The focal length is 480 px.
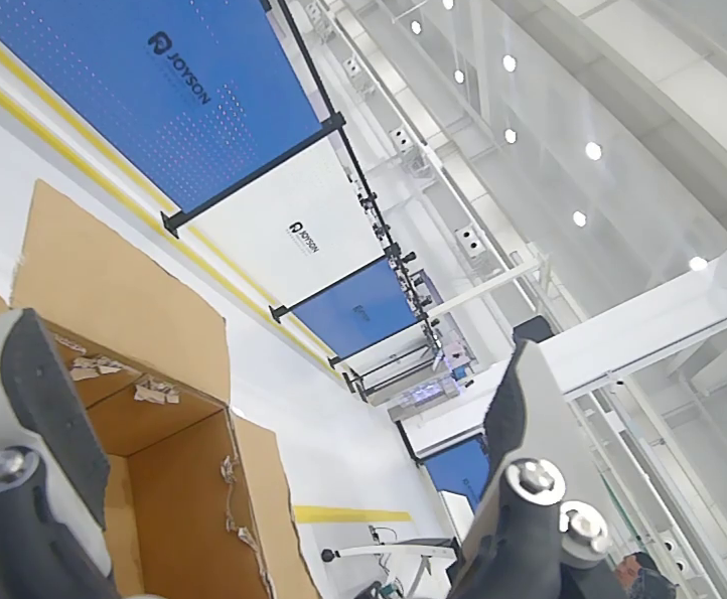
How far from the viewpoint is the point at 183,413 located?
0.52 m

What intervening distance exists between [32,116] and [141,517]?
1.98 metres

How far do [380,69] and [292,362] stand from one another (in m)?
7.70

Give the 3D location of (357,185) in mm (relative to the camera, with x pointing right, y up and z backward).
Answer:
(-38, 717, -3109)

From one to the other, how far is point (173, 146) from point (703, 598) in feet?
33.03

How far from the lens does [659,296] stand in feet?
22.63

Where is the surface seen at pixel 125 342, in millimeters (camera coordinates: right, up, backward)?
(-216, -39, -410)

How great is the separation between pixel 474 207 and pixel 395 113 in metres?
2.33

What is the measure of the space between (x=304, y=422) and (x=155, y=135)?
2201mm

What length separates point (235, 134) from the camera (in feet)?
7.96

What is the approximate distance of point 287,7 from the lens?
81.55 inches

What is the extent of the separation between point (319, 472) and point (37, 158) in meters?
2.58

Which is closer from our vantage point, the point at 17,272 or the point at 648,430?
the point at 17,272

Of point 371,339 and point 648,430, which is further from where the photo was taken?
point 648,430

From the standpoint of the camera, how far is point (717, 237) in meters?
7.51

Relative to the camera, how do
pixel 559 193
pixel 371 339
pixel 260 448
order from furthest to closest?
1. pixel 559 193
2. pixel 371 339
3. pixel 260 448

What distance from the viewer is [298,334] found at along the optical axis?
4310mm

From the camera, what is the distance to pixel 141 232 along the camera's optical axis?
2345mm

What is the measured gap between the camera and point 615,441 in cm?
866.6

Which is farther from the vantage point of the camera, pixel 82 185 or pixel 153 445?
pixel 82 185

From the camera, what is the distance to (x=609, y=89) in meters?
8.42

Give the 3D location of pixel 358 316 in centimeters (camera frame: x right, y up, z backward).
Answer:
(-4.2, -15.9, -451.4)

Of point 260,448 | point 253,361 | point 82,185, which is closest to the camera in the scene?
point 260,448
